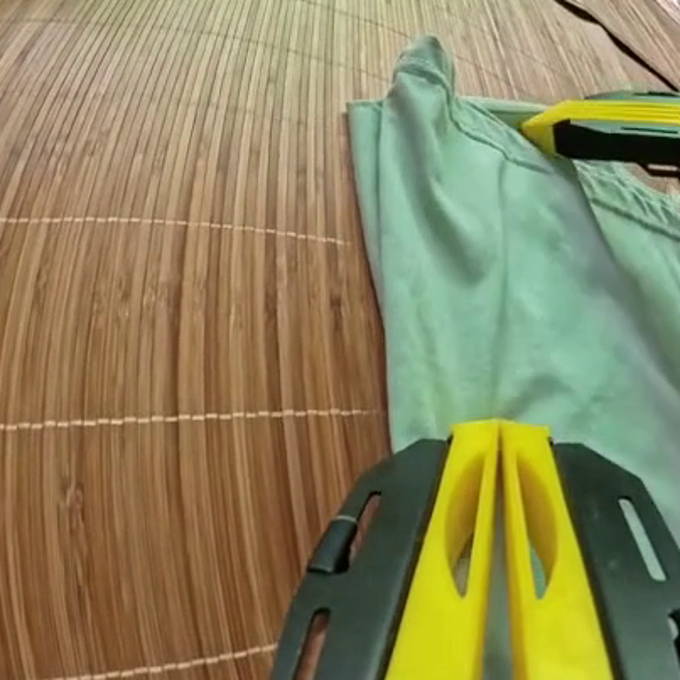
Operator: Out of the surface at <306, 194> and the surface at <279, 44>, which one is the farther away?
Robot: the surface at <279, 44>
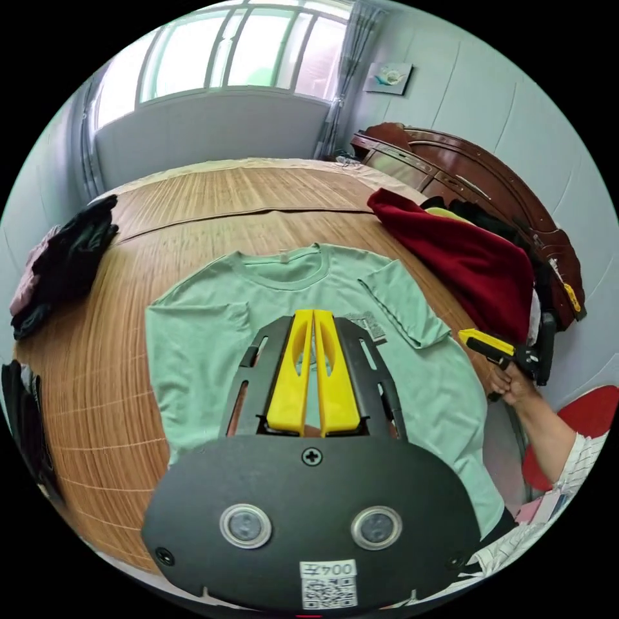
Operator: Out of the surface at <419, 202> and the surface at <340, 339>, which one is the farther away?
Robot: the surface at <419, 202>
